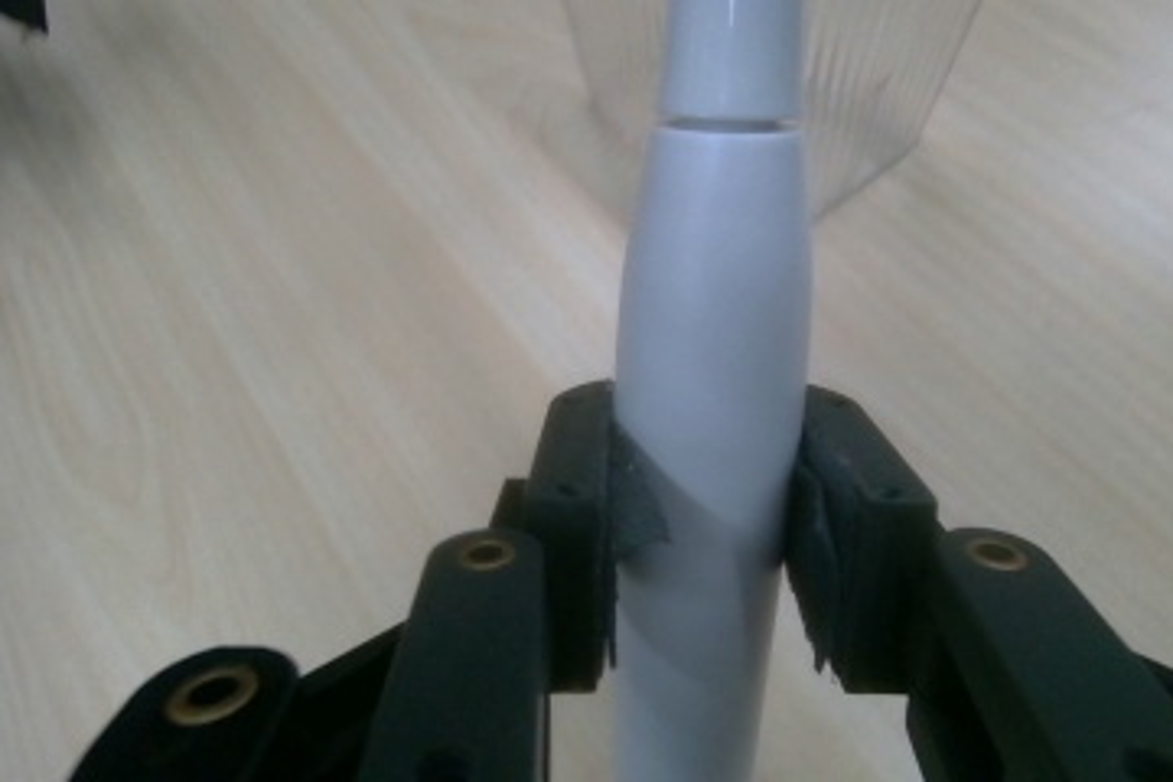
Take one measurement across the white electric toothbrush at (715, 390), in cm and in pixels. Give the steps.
True size ≈ 2.2 cm
Opposite edges: (618, 385), (804, 396)
Size in the image = √((804 − 618)² + (396 − 385)²) = 186 px
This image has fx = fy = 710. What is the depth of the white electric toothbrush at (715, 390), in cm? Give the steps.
Distance from the camera = focal length × true size / size in the image = 710 × 2.2 / 186 = 8.4 cm
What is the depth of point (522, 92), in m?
0.274
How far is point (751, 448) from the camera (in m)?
0.083
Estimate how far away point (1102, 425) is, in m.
0.204
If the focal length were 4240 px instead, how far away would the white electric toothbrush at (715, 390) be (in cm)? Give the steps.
Distance from the camera = focal length × true size / size in the image = 4240 × 2.2 / 186 = 50.2 cm
